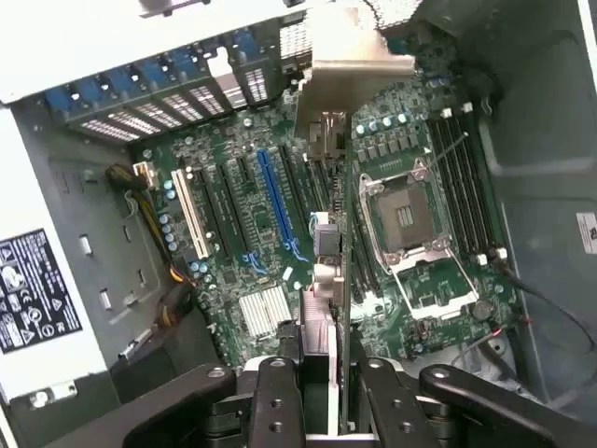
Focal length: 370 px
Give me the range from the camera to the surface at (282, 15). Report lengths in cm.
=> 20 cm
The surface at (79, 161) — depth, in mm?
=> 262 mm
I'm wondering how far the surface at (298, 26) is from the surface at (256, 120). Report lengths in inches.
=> 5 in
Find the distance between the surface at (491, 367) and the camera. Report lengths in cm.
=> 39 cm
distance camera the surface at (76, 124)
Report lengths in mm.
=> 252 mm
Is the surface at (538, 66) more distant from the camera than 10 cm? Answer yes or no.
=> Yes
